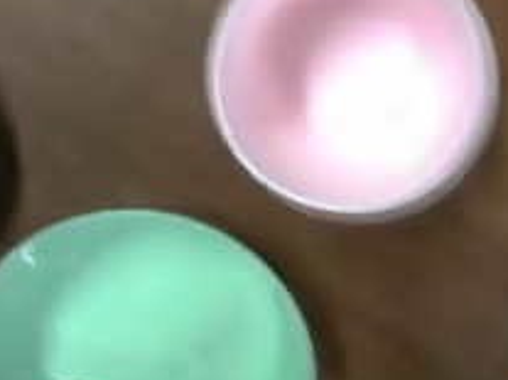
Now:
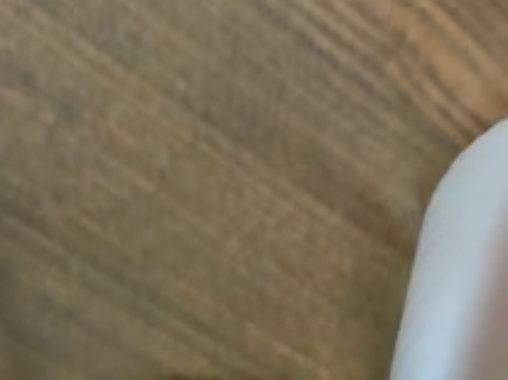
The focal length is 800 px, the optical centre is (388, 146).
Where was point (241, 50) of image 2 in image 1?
[176, 24]
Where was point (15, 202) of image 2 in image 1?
[58, 111]
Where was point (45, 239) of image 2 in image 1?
[72, 131]
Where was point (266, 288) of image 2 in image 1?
[187, 150]
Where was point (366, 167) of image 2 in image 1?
hidden
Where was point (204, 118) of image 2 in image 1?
[158, 59]
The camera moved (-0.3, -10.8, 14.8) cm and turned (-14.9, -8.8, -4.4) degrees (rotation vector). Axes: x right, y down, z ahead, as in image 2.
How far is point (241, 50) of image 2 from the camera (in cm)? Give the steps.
Same point in image 1: (176, 24)
Lens distortion: small
Without the rotation = (176, 24) rotated by (14.9, 8.8, 4.4) degrees = (311, -209)
Disparity in y = -209 - 50 = -259 px
Pixels from centre = -209 - 146 = -355 px
Depth = (focal length · move down - pixels from centre · move ahead) / disparity = (800 · (-10.8) - (-355) · 14.8) / (-259) = (-8640 - (-5254)) / (-259) = -3386 / (-259) = 13.1 cm
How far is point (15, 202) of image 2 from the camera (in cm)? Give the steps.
Same point in image 1: (58, 111)
Lens distortion: small
Without the rotation = (58, 111) rotated by (14.9, 8.8, 4.4) degrees = (194, -119)
Disparity in y = -119 - 202 = -321 px
Pixels from centre = -119 - 146 = -265 px
Depth = (focal length · move down - pixels from centre · move ahead) / disparity = (800 · (-10.8) - (-265) · 14.8) / (-321) = (-8640 - (-3922)) / (-321) = -4718 / (-321) = 14.7 cm
